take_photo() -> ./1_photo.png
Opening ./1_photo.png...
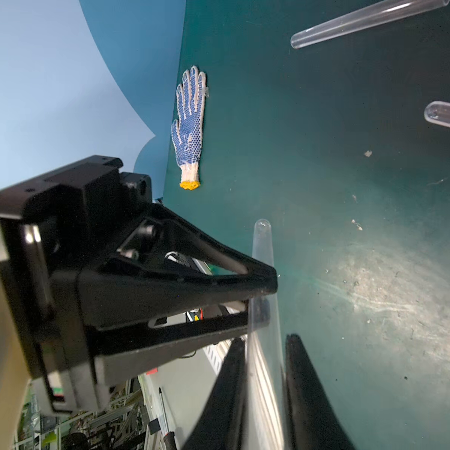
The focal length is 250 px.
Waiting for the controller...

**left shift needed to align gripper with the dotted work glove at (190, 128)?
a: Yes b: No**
a

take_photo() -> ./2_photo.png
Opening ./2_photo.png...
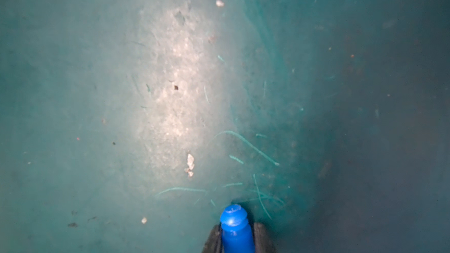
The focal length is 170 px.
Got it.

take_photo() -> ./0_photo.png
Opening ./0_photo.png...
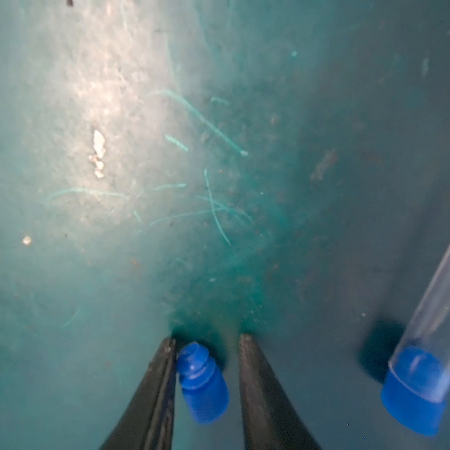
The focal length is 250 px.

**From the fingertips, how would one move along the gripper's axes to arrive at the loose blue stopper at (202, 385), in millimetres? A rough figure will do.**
left 0 millimetres, down 3 millimetres and back 9 millimetres

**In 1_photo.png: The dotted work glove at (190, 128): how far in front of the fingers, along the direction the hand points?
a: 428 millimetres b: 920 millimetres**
a

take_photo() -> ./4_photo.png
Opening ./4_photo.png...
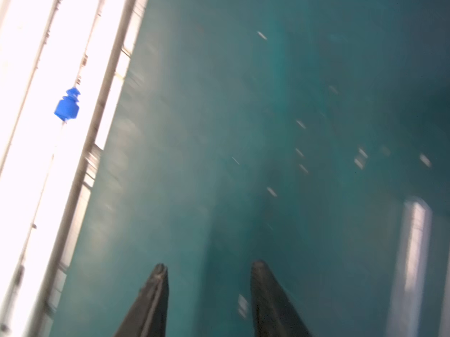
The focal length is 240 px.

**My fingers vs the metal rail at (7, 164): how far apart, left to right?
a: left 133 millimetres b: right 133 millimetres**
a

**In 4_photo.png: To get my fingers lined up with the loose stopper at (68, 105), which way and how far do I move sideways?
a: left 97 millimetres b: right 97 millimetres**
a

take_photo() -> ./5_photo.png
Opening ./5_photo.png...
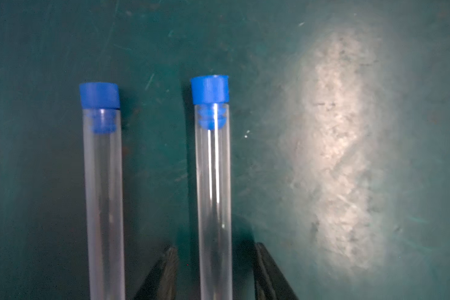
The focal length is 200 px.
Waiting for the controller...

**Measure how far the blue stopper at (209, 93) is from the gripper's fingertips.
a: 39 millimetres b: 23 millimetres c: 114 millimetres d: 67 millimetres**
d

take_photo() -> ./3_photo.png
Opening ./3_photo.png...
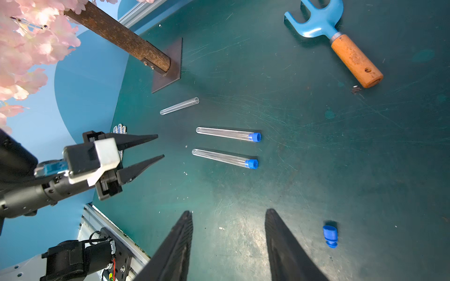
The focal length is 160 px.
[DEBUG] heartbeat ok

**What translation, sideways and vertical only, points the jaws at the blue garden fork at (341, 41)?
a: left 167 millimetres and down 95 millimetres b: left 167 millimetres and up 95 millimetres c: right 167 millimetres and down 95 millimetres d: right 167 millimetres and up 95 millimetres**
d

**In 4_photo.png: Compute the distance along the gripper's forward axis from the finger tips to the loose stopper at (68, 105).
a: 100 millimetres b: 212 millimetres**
a

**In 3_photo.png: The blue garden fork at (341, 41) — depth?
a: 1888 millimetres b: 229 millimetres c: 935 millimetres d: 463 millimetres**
b

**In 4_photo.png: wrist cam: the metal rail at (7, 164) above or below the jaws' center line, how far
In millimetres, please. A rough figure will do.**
up 3 millimetres

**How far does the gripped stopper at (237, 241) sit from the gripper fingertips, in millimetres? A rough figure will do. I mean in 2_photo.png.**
11 millimetres

